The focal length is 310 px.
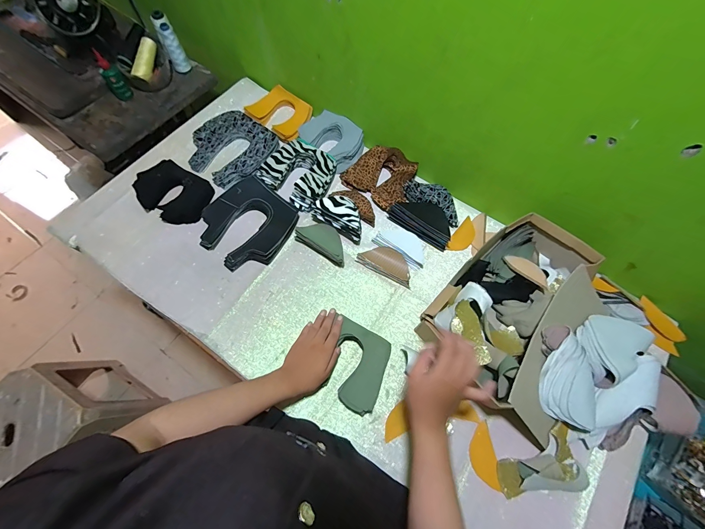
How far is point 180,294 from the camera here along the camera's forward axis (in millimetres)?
628

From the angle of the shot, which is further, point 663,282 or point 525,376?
point 663,282

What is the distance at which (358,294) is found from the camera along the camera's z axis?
0.64 meters

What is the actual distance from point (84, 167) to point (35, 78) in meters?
0.67

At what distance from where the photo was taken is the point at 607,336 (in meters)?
0.56

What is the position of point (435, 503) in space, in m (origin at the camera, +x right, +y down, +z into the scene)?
(0.099, 0.284, 0.365)

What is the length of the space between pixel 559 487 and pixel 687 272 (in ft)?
1.44

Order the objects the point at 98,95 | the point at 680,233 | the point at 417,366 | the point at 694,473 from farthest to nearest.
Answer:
the point at 98,95, the point at 694,473, the point at 680,233, the point at 417,366

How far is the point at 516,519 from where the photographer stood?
49.4 cm

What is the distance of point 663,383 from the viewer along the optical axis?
0.55m

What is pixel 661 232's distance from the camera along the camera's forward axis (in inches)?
20.34

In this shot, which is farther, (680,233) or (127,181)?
(127,181)

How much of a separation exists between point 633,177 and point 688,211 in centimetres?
9.4

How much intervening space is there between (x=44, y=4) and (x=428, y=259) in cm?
102.2

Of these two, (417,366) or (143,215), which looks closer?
(417,366)

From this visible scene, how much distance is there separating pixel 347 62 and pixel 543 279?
1.971ft

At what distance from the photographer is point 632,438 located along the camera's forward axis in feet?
1.72

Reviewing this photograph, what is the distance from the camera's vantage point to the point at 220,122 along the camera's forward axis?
75.9 cm

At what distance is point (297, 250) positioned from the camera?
2.206ft

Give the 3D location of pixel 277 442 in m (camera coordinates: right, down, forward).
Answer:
(-0.071, 0.167, 0.287)

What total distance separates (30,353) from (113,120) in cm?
107.6

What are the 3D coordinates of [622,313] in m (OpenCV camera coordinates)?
(0.550, 0.100, 0.621)

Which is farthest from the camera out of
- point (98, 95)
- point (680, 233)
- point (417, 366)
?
point (98, 95)
